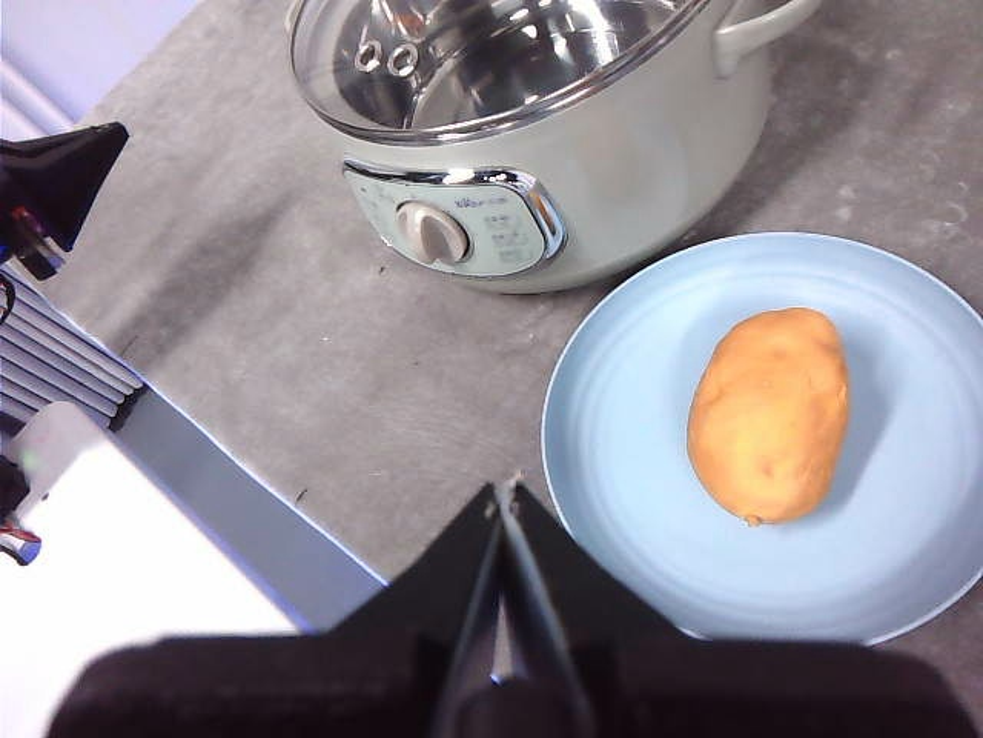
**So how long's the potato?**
~8.8 cm

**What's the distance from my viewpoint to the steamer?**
~31.7 cm

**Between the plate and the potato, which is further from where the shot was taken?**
the plate

